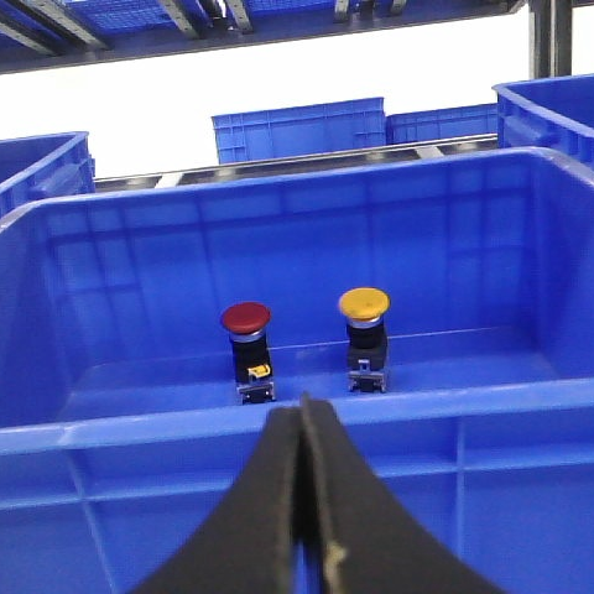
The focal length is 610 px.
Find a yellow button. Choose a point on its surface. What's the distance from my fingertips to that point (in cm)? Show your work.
Where the fingertips would meet: pixel (305, 450), depth ≈ 11.7 cm
Yellow button: pixel (363, 303), depth ≈ 46.2 cm
Forward = object depth - fingertip depth = 46.2 - 11.7 = 34.5 cm
Right of the fingertips ≈ 5.3 cm
Down from the fingertips ≈ -1.6 cm
Distance = √(forward² + right² + down²) = √(34.5² + 5.3² + (-1.6)²) = 34.9 cm
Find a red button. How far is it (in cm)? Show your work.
Location: (241, 318)
Edge pixels: (222, 318), (270, 318)
Apparent size = 270 - 222 = 48 px
Real size ≈ 3.7 cm
Distance from the camera = focal length · real size / apparent size = 610 · 3.7 / 48 = 47.0 cm
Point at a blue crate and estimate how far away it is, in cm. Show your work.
Location: (347, 124)
Edge pixels: (217, 140), (384, 121)
Apparent size = √((384 - 217)² + (140 - 121)²) = 168 px
Real size ≈ 42.5 cm
Distance from the camera = focal length · real size / apparent size = 610 · 42.5 / 168 = 154.3 cm
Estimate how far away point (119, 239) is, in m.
0.515
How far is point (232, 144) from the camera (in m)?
1.555
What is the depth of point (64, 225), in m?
0.511
